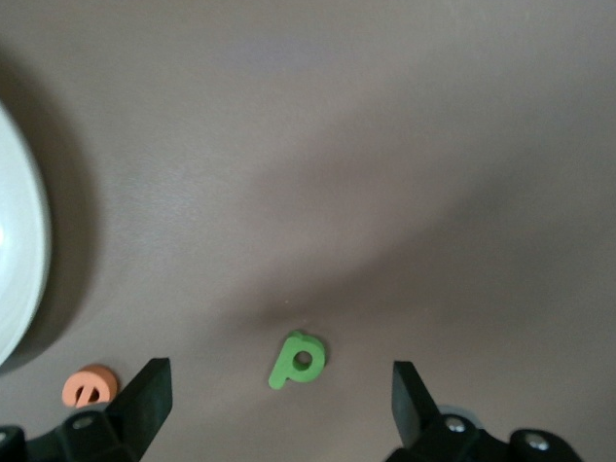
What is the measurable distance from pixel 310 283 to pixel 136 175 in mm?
106

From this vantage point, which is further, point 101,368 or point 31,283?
point 101,368

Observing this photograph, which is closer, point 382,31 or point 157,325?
point 382,31

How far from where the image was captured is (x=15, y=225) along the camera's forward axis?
7.37 inches

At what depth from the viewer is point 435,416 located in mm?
114

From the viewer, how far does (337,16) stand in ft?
0.590

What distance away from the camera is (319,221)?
0.642 feet

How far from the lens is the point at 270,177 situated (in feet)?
0.631

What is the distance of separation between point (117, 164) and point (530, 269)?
22.3 centimetres

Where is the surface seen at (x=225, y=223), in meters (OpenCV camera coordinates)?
(-0.043, -0.004, 0.197)

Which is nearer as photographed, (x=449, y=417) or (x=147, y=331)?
(x=449, y=417)

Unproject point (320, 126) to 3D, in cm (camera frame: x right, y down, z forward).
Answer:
(0.6, -5.2, 18.8)

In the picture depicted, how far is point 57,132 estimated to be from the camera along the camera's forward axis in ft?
0.625

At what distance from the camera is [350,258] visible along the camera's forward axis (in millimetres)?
198

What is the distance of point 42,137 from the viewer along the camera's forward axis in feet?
0.627

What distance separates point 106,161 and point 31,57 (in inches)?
2.38

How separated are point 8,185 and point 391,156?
0.621 ft

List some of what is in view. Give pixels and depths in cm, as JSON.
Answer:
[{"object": "dark green letter", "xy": [297, 357], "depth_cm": 20.7}]
